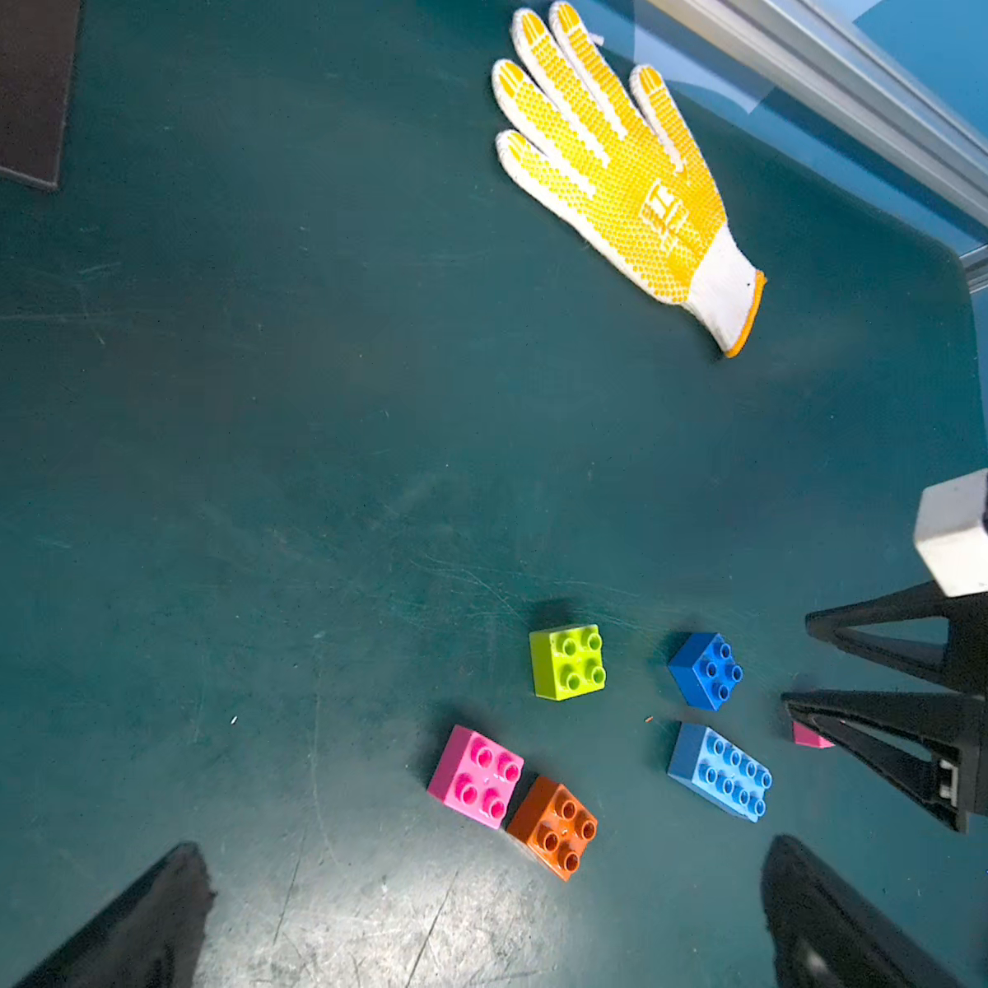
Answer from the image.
What is the two-direction offset between the gripper axis and the yellow-dotted white knit work glove near (623,170), in mm? Leave out the unit. Count right and down as positive.
(+82, -109)
How far ahead of the fingertips, in the direction they point, is the yellow-dotted white knit work glove near (623,170), in mm? Leave out the unit.
321
